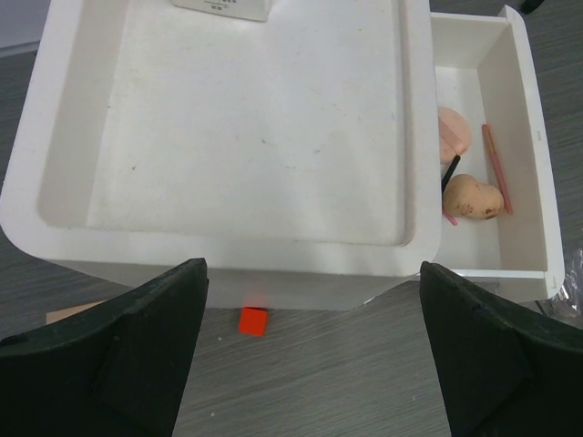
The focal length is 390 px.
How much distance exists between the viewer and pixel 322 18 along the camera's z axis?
0.778 feet

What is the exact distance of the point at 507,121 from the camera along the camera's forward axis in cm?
35.3

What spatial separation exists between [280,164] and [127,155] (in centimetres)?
8.2

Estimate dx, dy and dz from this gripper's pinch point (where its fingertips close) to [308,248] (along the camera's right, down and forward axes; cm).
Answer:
(0.0, -0.5, 2.9)

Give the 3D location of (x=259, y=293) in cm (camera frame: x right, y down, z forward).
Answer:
(-2.3, 5.5, 29.2)

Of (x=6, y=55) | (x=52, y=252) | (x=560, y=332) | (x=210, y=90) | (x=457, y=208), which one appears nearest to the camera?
(x=560, y=332)

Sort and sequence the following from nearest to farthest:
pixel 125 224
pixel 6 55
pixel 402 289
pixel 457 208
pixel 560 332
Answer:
pixel 560 332 → pixel 125 224 → pixel 457 208 → pixel 402 289 → pixel 6 55

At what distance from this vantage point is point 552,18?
1.713ft

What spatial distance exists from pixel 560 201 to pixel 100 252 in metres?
0.490

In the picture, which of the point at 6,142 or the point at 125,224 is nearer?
the point at 125,224

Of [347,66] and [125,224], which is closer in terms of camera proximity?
[125,224]

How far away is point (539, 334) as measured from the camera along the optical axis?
0.072m

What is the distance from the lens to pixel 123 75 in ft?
0.756

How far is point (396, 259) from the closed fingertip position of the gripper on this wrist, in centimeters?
5.1

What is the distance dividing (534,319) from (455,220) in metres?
0.293

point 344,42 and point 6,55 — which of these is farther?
point 6,55

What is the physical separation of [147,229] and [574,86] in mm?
560

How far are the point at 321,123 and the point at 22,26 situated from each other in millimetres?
499

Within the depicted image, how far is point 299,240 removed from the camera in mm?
179

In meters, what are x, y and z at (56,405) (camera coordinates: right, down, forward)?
(-0.039, 0.031, 0.067)

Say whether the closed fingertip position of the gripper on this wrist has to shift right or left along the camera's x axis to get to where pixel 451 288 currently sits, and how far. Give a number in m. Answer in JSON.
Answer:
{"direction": "right", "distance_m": 0.038}

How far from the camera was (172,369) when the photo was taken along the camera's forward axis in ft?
0.383

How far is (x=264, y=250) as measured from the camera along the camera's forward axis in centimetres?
17.7

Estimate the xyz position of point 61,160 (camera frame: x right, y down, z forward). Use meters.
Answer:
(-0.106, -0.027, 0.188)

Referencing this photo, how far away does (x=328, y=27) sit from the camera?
0.235m

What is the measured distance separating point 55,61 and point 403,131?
17.7 centimetres

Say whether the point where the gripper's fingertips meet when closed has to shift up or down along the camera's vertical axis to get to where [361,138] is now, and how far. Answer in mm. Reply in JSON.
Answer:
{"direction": "up", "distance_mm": 62}
